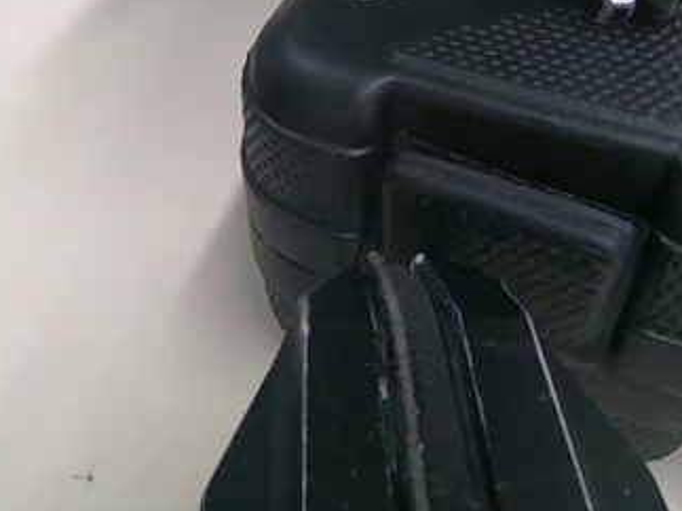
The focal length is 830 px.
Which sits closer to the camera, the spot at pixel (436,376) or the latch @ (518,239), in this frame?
The spot at pixel (436,376)

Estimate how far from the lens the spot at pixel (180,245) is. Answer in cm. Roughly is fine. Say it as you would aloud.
Fifteen centimetres

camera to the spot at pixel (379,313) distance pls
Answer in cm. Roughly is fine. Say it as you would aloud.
Eight centimetres

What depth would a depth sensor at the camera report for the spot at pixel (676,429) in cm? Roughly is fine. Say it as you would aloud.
Eleven centimetres

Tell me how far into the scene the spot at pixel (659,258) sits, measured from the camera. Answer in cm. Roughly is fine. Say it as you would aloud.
Nine centimetres

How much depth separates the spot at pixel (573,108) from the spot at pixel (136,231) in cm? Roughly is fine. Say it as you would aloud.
Seven centimetres

